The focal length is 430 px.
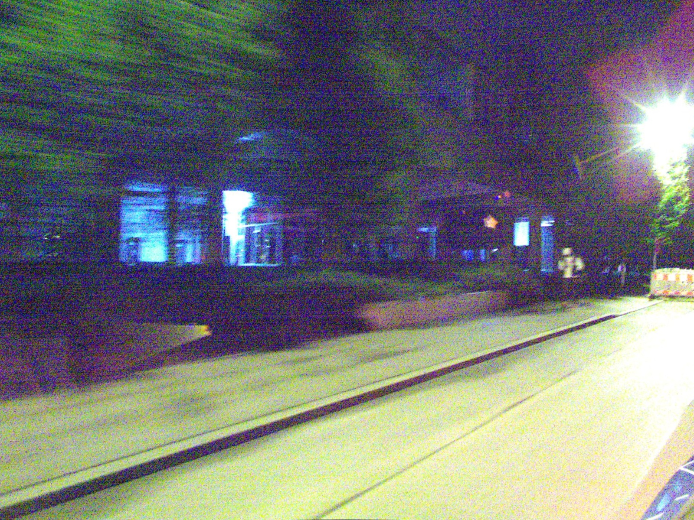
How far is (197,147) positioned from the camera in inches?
257

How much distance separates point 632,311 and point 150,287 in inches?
531

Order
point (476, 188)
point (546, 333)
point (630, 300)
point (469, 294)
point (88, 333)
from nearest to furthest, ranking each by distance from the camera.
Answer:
point (88, 333) → point (546, 333) → point (469, 294) → point (630, 300) → point (476, 188)

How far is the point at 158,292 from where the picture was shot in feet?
20.5

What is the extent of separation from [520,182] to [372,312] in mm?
19094

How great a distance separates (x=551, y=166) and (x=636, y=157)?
4.16 meters

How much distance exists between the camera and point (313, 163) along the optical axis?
9.55 m

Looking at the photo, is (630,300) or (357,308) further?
(630,300)

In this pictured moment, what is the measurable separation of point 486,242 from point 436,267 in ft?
11.9

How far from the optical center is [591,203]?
879 inches

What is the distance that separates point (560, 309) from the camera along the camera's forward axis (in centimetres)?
1219

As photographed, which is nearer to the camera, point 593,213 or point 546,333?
point 546,333

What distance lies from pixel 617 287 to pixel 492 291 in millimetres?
12798

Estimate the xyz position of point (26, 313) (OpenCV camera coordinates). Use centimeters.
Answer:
(-391, 63, 526)

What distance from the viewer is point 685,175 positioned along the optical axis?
2476cm

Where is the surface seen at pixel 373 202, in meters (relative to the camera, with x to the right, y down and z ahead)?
(0.59, -1.23, 9.58)

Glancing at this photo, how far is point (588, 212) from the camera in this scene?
22.7 meters

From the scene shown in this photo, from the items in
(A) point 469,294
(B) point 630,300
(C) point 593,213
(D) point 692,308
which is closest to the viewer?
(A) point 469,294

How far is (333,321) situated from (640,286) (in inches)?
857

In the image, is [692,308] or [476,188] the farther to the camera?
[476,188]

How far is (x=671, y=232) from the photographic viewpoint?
25679mm

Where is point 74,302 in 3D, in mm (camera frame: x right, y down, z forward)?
(-3489, 523, 5529)

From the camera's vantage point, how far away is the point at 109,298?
18.9ft
